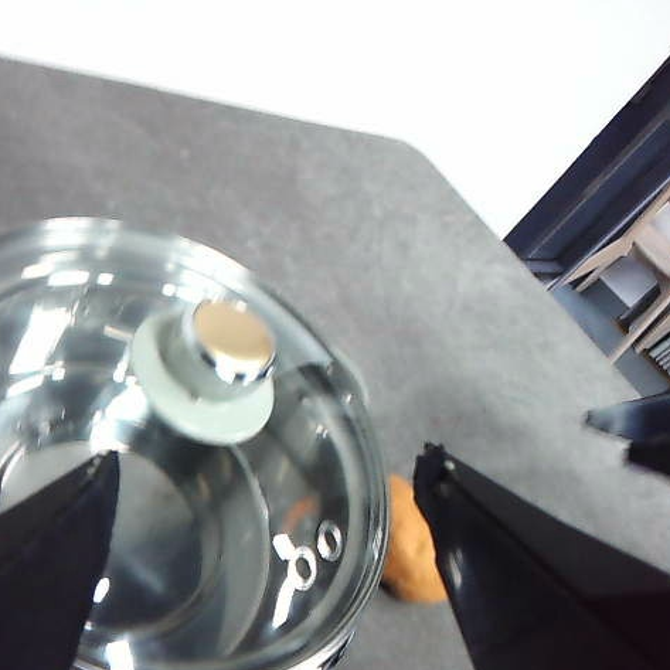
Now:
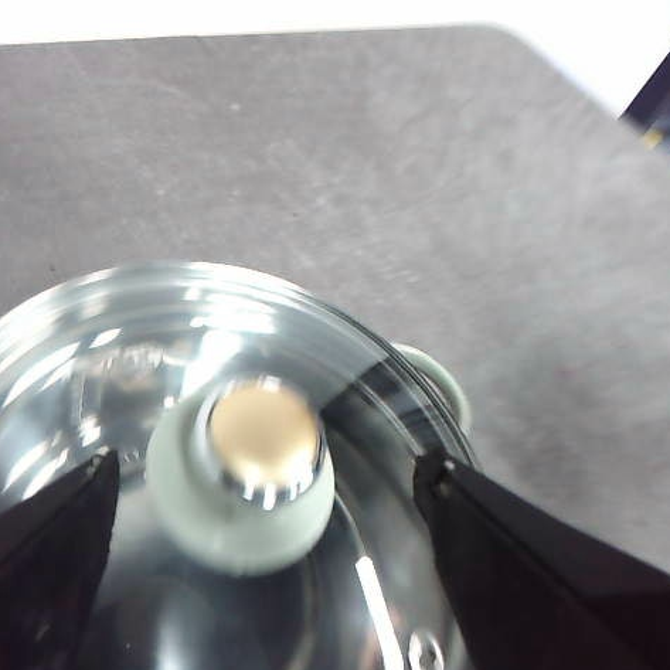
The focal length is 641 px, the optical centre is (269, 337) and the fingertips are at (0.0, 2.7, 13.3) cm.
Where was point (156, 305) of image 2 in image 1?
[137, 266]
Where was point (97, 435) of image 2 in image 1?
[63, 374]
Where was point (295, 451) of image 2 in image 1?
[253, 351]
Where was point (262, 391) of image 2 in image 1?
[234, 309]
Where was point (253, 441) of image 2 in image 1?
[224, 337]
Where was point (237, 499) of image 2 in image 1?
[205, 376]
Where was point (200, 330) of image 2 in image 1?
[170, 298]
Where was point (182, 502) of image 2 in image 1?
[155, 383]
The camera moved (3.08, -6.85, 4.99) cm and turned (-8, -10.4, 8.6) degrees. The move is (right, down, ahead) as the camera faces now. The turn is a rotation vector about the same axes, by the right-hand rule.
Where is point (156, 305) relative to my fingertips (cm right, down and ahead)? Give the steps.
Same point in image 1: (137, 266)
Lens distortion: small
With the camera's turn undone = (137, 266) rotated by (8, 10.4, -8.6) degrees = (237, 188)
Parallax in y = 188 - 305 = -117 px
Pixels from centre = 188 - 337 = -149 px
Depth = (focal length * move down - pixels from centre * move ahead) / parallax = (641 * (-6.85) - (-149) * 4.99) / (-117) = (-4390.85 - (-743.51)) / (-117) = -3647.34 / (-117) = 31.2 cm
Right of the camera = (x - centre x) * depth / focal length = (156 - 269) * 31.2 / 641 = -5.5 cm
Down from the camera = (y - centre y) * depth / focal length = (305 - 337) * 31.2 / 641 = -1.6 cm
Offset = (right, down, depth) - fingertips = (-5.5, -1.6, 31.2) - (0.0, 2.7, 13.3) = (-5.5, -4.3, 17.9) cm
Between the fingers? no
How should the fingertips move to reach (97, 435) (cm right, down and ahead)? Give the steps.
Same point in image 1: (63, 374)
Lens distortion: small
With the camera's turn undone = (63, 374) rotated by (8, 10.4, -8.6) degrees = (186, 305)
Parallax in y = 305 - 435 = -130 px
Pixels from centre = 305 - 337 = -32 px
Depth = (focal length * move down - pixels from centre * move ahead) / parallax = (641 * (-6.85) - (-32) * 4.99) / (-130) = (-4390.85 - (-159.68)) / (-130) = -4231.17 / (-130) = 32.5 cm
Right of the camera = (x - centre x) * depth / focal length = (97 - 269) * 32.5 / 641 = -8.7 cm
Down from the camera = (y - centre y) * depth / focal length = (435 - 337) * 32.5 / 641 = 5.0 cm
Offset = (right, down, depth) - fingertips = (-8.7, 5.0, 32.5) - (0.0, 2.7, 13.3) = (-8.7, 2.3, 19.2) cm
Between the fingers? no
